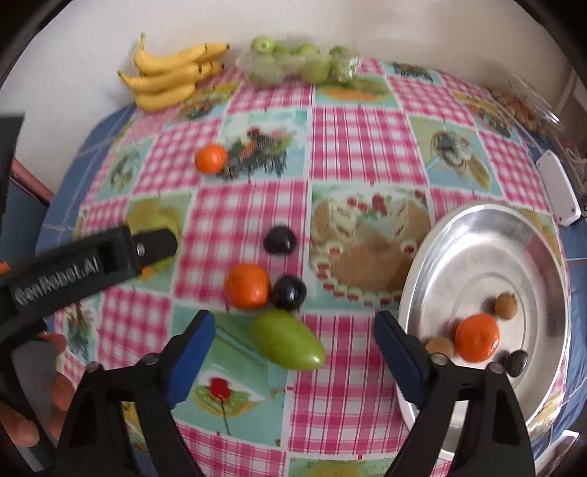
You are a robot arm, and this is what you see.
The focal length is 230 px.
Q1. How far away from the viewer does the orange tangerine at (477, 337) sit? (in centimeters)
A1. 11.4 centimeters.

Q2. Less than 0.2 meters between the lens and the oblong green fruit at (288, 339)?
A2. Yes.

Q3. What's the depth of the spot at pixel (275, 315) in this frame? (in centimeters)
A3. 14.7 centimeters.

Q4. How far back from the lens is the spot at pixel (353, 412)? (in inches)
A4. 5.5 inches.

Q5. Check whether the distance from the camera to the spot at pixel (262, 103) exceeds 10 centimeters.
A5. Yes.

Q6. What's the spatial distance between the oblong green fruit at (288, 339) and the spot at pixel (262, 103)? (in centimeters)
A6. 29.6 centimeters.

